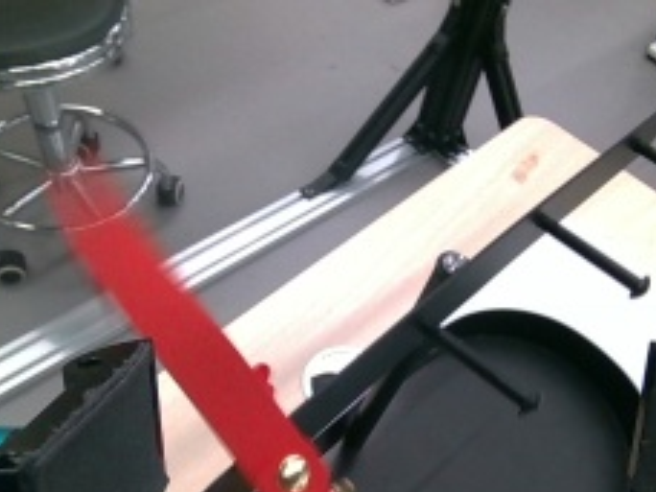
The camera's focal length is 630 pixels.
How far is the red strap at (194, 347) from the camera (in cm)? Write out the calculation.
Real span ≈ 1.6 cm
Edge pixels: (169, 367), (219, 329)
Apparent span = √((219 - 169)² + (367 - 329)²) = 63 px
Depth = focal length × real span / apparent span = 630 × 1.6 / 63 = 16.0 cm
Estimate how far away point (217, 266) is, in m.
1.204
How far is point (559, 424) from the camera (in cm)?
38.6
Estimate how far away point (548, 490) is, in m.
0.365
